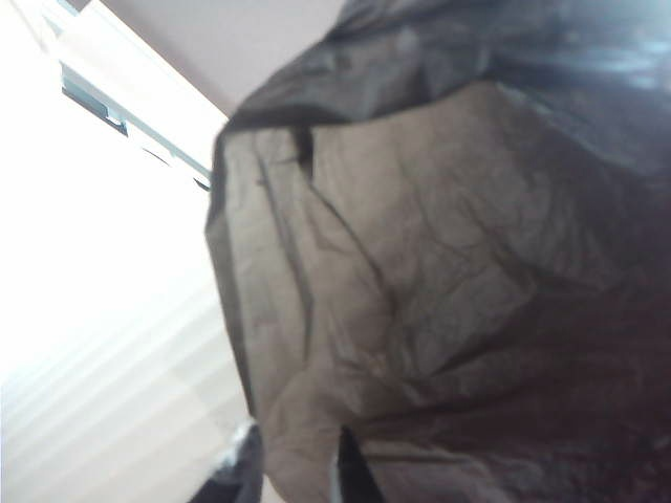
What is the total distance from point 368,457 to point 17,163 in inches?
12.62

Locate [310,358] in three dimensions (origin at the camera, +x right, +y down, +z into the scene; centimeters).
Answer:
(-0.7, 2.4, 10.6)

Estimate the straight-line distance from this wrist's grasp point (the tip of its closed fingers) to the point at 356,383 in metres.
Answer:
0.02

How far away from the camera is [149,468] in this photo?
0.14 metres

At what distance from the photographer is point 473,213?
0.316 ft

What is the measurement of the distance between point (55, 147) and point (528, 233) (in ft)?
1.24

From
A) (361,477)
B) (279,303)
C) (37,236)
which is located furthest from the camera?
(37,236)

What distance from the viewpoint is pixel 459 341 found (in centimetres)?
9.7

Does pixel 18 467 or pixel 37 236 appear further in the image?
pixel 37 236

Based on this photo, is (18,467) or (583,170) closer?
(583,170)

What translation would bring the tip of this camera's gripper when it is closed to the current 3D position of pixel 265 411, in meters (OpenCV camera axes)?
(-0.008, -0.003, 0.011)

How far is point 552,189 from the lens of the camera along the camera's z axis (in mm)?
89

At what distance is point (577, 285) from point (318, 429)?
2.40 inches

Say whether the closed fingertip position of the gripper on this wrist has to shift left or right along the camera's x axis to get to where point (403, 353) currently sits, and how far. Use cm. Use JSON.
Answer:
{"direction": "right", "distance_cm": 2.2}

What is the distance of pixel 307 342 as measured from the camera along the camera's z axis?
10.6 centimetres

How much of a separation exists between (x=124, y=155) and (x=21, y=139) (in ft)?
0.38

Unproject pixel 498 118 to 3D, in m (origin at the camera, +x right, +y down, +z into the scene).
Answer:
(0.030, -0.026, 0.093)

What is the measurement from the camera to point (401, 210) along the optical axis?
10.2 cm

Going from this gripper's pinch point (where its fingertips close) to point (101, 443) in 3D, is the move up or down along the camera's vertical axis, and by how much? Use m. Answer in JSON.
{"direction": "down", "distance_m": 0.023}

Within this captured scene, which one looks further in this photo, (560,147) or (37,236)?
(37,236)

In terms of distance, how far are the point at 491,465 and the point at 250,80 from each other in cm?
59.6

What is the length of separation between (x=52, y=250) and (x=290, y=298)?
0.830ft

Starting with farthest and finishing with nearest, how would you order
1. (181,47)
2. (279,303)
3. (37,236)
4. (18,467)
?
(181,47), (37,236), (18,467), (279,303)

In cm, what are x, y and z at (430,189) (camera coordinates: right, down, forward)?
(1.8, -1.3, 10.0)

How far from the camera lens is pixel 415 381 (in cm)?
10.0

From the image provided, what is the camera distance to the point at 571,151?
8.8 centimetres

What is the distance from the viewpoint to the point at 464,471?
9.4 cm
